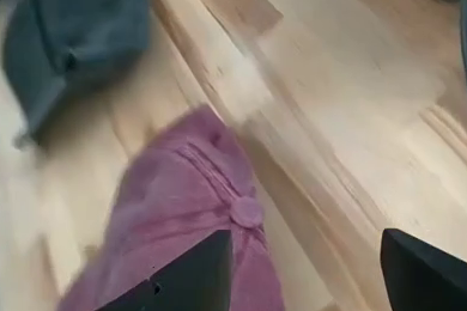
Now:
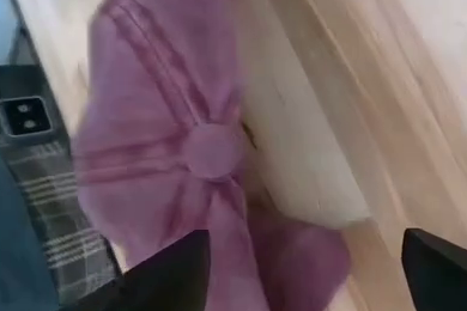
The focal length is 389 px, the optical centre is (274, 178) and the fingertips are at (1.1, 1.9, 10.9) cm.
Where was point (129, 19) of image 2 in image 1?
[184, 149]
